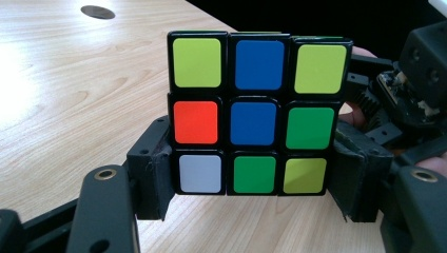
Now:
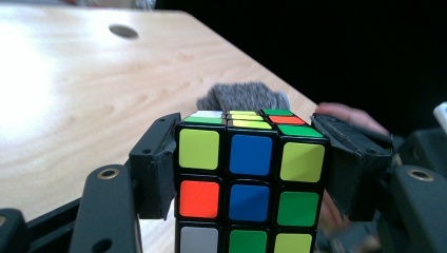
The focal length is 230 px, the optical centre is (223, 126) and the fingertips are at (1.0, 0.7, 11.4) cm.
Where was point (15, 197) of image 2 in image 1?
out of view
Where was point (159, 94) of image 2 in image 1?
[141, 75]
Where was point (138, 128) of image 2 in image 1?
[118, 112]
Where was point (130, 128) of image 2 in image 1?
[108, 113]
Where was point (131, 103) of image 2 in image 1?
[108, 87]
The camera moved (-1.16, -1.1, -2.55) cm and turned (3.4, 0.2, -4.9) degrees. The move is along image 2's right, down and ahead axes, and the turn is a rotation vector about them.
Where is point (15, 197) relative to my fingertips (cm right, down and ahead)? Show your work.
Match in image 1: out of view, so can't triangulate
Estimated depth ≈ 16.3 cm
Right of the camera ≈ -14.9 cm
Down from the camera ≈ 5.1 cm
Offset = (right, down, depth) - fingertips = (-14.9, 5.1, 16.3) - (1.0, 0.7, 11.4) = (-15.9, 4.4, 4.9) cm
Between the fingers? no
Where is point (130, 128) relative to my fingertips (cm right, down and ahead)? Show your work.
Match in image 1: (108, 113)
Lens distortion: small
Without the rotation = (108, 113) rotated by (-3.4, -0.2, 4.9) degrees = (108, 117)
Parallax in x = 108 - 130 = -22 px
Pixels from centre = 108 - 223 = -115 px
Depth = (focal length × move right - pixels from centre × move ahead) / parallax = (230 × (-1.16) - (-115) × (-2.55)) / (-22) = (-266.8 - 293.25) / (-22) = -560.05 / (-22) = 25.5 cm
Right of the camera = (x - centre x) × depth / focal length = (130 - 223) × 25.5 / 230 = -10.3 cm
Down from the camera = (y - centre y) × depth / focal length = (128 - 126) × 25.5 / 230 = 0.2 cm
Offset = (right, down, depth) - fingertips = (-10.3, 0.2, 25.5) - (1.0, 0.7, 11.4) = (-11.3, -0.5, 14.1) cm
Between the fingers? no
